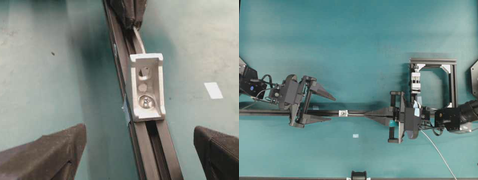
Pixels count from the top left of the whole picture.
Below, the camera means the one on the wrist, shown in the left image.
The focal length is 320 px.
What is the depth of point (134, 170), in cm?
20.7
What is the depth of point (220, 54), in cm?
29.1
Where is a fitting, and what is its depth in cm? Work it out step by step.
Position in the image: (146, 93)
Edge pixels: (143, 53), (146, 120)
Size in the image = sqrt((146 - 143)**2 + (120 - 53)**2) = 67 px
Actual size ~ 3.7 cm
Distance from the camera = focal length * actual size / size in the image = 320 * 3.7 / 67 = 17.7 cm
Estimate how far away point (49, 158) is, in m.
0.12
